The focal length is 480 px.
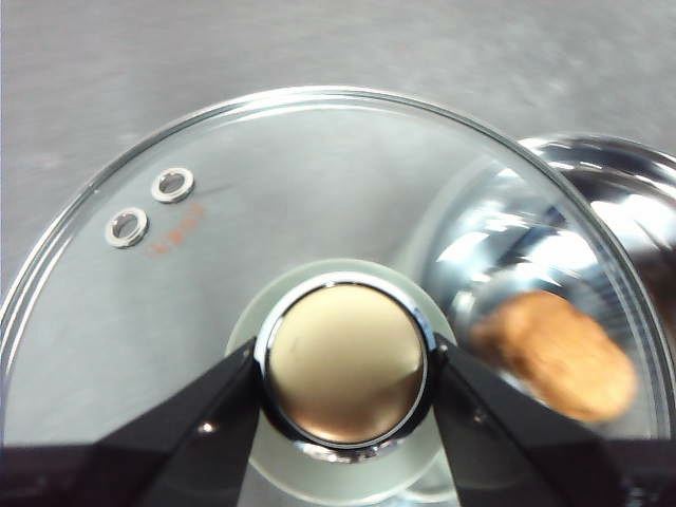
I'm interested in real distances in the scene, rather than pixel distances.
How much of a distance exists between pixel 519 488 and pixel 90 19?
558 mm

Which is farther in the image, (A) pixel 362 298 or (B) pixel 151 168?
(B) pixel 151 168

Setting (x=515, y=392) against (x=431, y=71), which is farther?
(x=431, y=71)

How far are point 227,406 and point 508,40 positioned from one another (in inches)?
20.40

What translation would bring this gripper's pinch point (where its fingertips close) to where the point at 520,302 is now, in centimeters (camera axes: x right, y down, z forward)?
(10.7, 0.3, 16.2)

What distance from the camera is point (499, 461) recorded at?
8.3 centimetres

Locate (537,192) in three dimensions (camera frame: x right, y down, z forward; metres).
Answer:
(0.084, -0.027, 0.213)

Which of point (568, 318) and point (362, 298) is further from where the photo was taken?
point (568, 318)

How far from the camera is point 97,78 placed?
1.488 ft

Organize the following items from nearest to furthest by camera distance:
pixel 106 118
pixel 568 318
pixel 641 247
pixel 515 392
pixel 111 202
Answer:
pixel 515 392
pixel 111 202
pixel 568 318
pixel 641 247
pixel 106 118

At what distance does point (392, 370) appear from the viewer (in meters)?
0.107

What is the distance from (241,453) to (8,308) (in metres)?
0.117

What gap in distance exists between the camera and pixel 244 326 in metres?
0.130

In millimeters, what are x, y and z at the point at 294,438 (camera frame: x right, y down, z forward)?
(-11, 41, 106)

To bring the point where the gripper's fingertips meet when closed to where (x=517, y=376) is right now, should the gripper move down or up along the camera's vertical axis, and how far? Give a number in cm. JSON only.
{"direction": "down", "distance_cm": 4.8}

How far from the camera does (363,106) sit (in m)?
0.211

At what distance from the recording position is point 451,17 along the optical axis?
510 millimetres

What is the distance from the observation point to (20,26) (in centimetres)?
46.6

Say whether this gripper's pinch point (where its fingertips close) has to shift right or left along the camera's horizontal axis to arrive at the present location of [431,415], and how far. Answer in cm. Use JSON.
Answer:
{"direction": "right", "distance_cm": 2.1}

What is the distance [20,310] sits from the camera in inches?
6.70

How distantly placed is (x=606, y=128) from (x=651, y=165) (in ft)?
0.511

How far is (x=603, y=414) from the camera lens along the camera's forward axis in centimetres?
28.1

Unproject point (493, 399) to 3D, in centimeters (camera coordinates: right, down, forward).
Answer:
(2.8, 2.8, 9.2)

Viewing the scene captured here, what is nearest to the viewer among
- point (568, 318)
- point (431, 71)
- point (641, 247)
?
point (568, 318)

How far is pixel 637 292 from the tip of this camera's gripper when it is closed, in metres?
0.123

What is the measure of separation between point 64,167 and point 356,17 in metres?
0.319

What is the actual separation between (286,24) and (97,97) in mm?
198
